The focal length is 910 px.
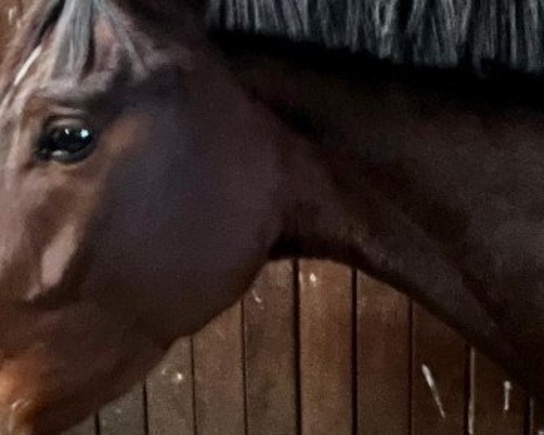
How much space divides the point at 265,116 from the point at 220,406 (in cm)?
71

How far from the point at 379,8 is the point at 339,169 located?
4.9 inches

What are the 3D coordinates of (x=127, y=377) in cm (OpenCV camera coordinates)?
(-12, 13, 73)

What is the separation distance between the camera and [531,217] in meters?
0.69

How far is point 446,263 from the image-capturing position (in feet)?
2.35

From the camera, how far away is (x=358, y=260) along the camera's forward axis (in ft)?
2.42

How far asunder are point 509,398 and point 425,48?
2.16 feet

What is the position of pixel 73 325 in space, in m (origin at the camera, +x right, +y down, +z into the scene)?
(-0.15, 0.08, 0.69)

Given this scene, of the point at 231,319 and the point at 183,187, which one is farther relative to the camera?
the point at 231,319

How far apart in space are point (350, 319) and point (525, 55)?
24.5 inches

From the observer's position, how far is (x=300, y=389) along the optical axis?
1.27m

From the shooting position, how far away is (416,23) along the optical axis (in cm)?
67

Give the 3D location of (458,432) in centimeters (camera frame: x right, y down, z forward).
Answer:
(25, 28, 121)

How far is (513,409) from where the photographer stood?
118cm

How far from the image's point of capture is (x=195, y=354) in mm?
1313

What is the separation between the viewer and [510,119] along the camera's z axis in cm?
69

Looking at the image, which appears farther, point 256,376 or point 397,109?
point 256,376

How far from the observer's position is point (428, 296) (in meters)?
0.73

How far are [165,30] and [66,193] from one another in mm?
143

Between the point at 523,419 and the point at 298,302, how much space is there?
0.33 m

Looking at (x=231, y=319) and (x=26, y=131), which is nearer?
(x=26, y=131)
